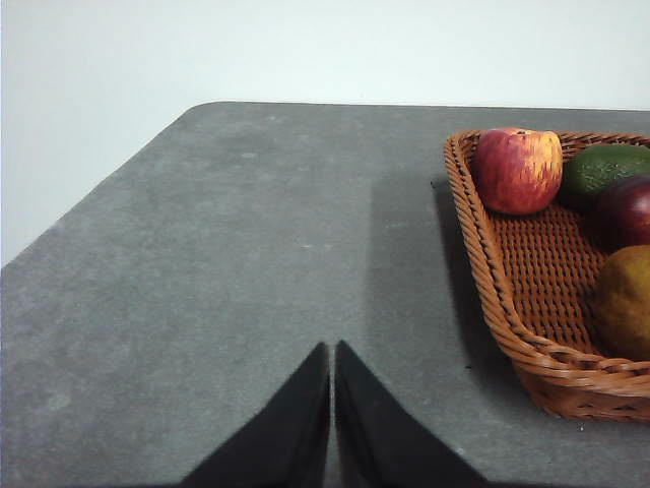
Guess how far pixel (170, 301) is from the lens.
Approximately 0.317 metres
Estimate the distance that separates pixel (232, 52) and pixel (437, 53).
Approximately 0.297 metres
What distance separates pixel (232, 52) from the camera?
Approximately 0.678 metres
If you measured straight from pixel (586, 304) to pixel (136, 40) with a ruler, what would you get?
Approximately 0.679 metres
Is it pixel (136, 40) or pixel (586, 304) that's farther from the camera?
Pixel (136, 40)
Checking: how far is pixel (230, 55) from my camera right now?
Approximately 0.681 metres
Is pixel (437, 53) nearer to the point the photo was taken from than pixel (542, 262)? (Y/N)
N
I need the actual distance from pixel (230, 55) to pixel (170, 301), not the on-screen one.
Approximately 0.484 metres
